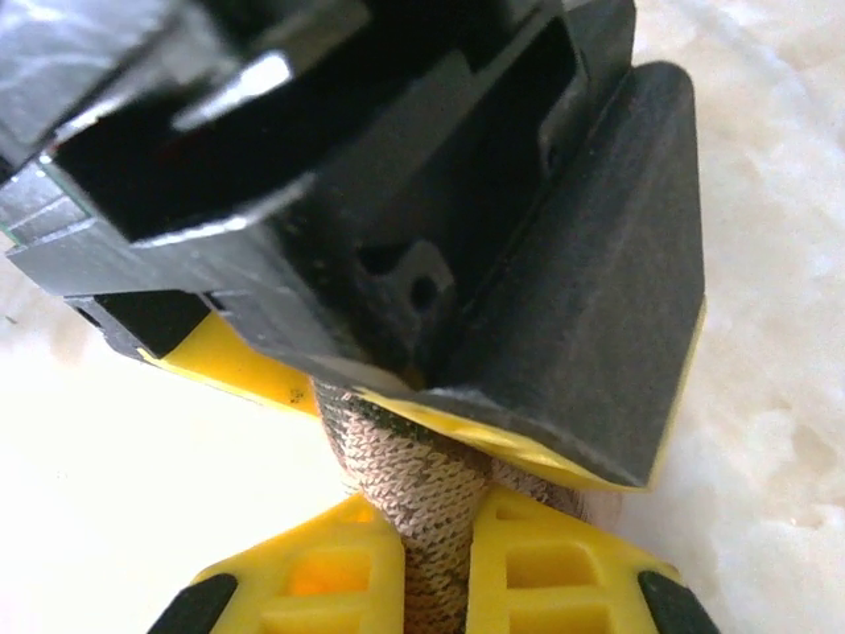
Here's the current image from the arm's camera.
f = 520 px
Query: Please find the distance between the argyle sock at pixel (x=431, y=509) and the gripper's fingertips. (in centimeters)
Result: 2.2
